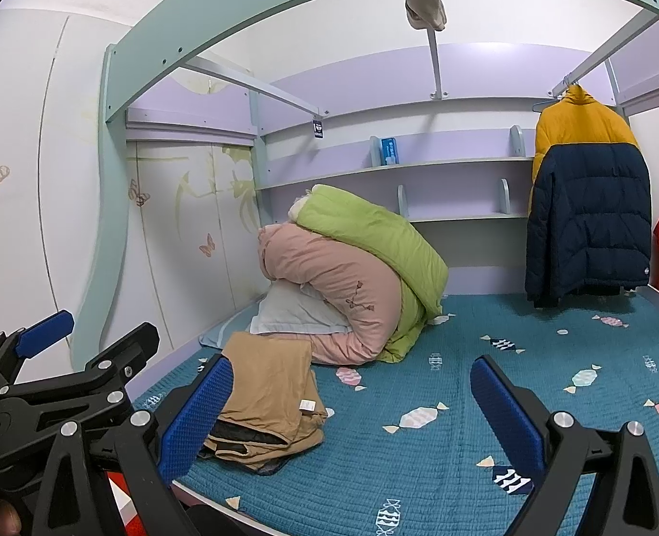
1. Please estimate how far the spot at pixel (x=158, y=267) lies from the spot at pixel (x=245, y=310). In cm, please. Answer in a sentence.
The Euclidean distance from the spot at pixel (x=158, y=267) to the spot at pixel (x=245, y=310) measures 43.1 centimetres.
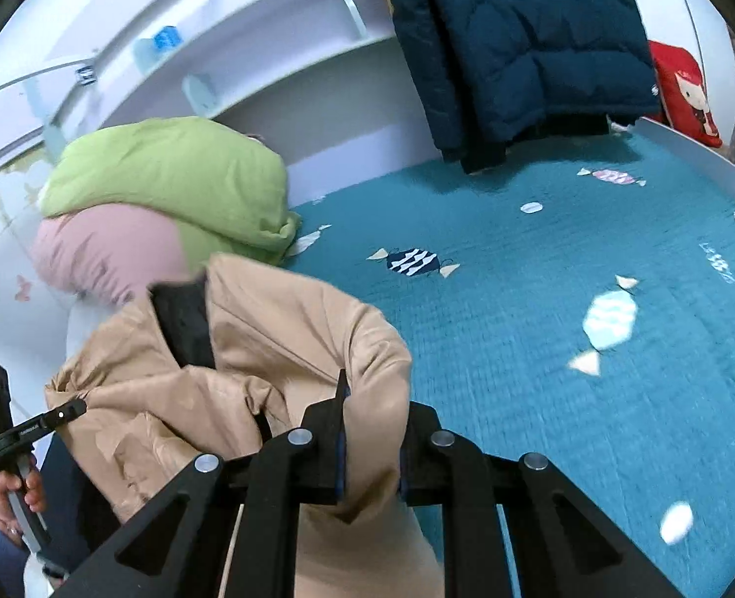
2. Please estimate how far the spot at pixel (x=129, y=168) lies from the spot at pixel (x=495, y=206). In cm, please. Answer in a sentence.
The Euclidean distance from the spot at pixel (x=129, y=168) to the spot at pixel (x=495, y=206) measures 74.7 centimetres.
